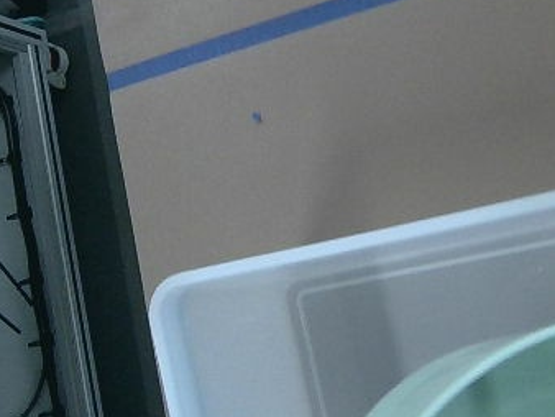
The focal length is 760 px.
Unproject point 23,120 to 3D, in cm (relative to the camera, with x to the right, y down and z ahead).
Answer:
(-43.5, -15.1, 129.8)

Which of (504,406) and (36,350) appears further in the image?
(36,350)

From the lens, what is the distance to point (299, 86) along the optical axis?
1.164 ft

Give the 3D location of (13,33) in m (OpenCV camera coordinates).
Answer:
(-0.447, -0.297, 1.279)

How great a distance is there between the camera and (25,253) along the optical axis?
1.303m

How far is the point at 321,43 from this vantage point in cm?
35.1

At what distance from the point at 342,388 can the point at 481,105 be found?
0.138 meters

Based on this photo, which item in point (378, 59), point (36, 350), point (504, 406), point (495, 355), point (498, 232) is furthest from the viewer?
point (36, 350)

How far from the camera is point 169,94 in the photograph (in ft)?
1.245

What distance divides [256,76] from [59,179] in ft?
3.341

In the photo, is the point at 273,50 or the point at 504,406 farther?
the point at 273,50

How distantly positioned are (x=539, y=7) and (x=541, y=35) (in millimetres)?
12

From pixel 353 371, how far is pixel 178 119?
0.486 ft

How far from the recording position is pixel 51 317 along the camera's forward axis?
4.155 ft

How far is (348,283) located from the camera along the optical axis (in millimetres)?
343

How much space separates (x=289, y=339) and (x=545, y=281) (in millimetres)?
115

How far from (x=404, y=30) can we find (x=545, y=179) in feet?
0.290

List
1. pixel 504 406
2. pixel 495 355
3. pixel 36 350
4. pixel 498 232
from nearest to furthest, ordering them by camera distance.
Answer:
pixel 495 355 → pixel 504 406 → pixel 498 232 → pixel 36 350

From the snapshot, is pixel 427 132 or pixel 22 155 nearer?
pixel 427 132

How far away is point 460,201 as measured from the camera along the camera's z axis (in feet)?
1.075

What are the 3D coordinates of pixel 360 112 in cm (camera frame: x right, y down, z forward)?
(3.7, -4.3, 34.4)

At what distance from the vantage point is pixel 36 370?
1289 millimetres

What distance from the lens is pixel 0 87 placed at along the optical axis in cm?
132.0
